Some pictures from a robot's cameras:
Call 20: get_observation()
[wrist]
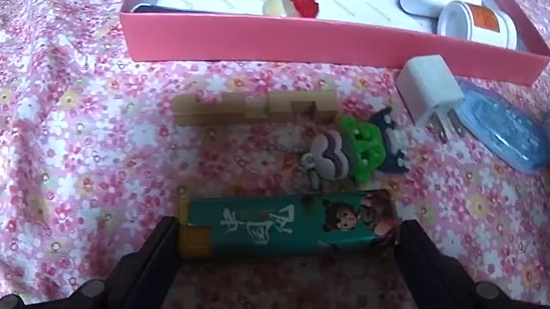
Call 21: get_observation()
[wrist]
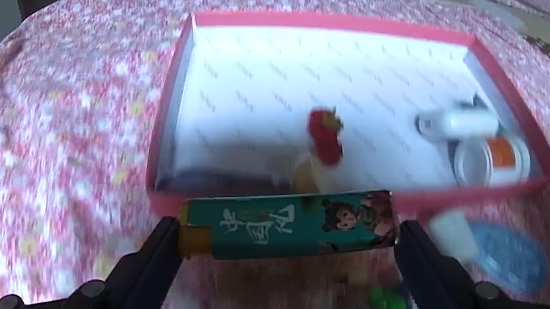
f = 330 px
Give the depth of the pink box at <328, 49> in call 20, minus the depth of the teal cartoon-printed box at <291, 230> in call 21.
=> 62 mm
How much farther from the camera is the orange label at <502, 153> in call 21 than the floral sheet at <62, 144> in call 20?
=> 42 mm
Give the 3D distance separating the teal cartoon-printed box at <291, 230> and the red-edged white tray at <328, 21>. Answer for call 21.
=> ~217 mm
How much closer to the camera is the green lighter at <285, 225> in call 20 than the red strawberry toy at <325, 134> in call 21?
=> 102 mm
